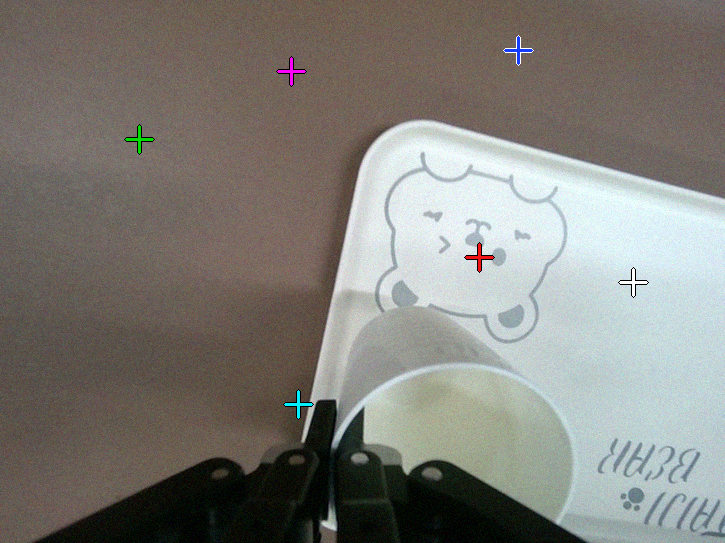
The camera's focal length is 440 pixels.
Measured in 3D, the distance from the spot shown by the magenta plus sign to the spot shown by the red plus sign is 13.6 cm.
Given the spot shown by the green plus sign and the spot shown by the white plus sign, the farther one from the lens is the spot shown by the white plus sign.
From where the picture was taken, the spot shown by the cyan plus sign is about 23.8 cm away.
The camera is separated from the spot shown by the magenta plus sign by 21.8 cm.
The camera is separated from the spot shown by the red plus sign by 23.6 cm.
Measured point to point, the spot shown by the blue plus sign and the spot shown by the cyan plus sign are 22.3 cm apart.
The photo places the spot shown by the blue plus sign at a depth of 23.0 cm.
